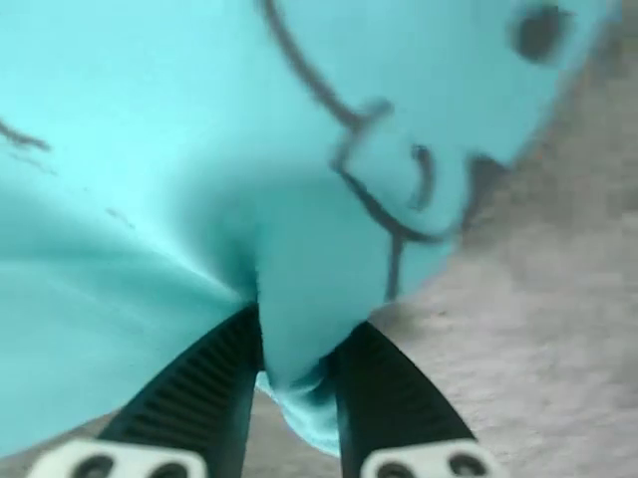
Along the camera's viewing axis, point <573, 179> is 108 millimeters out.
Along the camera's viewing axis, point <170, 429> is 80 millimeters out.
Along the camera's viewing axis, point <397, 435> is 82 millimeters out.
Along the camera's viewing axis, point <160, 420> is 81 millimeters out.
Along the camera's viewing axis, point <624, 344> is 150 millimeters out.
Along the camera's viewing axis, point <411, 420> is 85 millimeters out.
